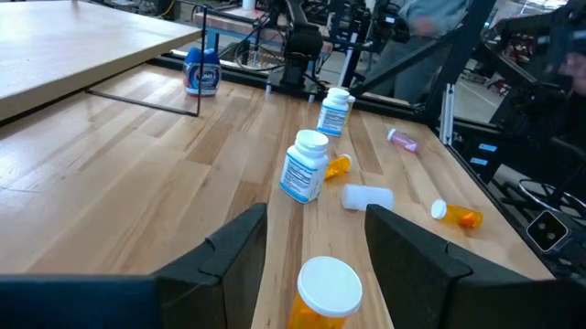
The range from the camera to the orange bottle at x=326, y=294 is 7.7 in.
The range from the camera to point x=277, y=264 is 11.4 in.
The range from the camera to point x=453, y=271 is 2.4 in.
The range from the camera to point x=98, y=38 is 11.8 in.
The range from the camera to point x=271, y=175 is 16.6 in.
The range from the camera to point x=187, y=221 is 12.4 in.
